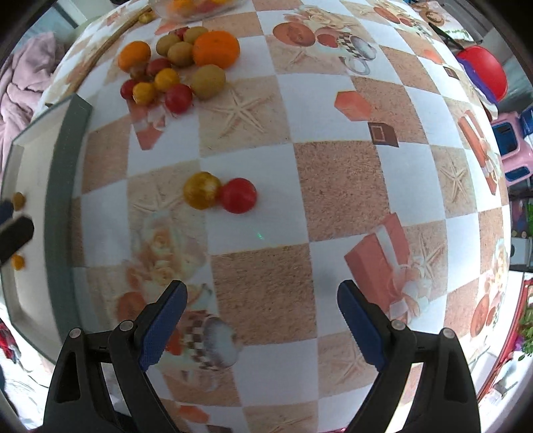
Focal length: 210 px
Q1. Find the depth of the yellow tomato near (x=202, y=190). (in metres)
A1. 0.113 metres

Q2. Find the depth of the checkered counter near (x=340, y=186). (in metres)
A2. 0.126 metres

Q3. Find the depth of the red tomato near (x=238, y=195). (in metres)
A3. 0.113 metres

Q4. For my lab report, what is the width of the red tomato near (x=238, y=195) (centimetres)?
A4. 2.1 centimetres

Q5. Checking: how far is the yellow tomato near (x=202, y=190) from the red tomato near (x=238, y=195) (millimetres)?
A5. 22 millimetres

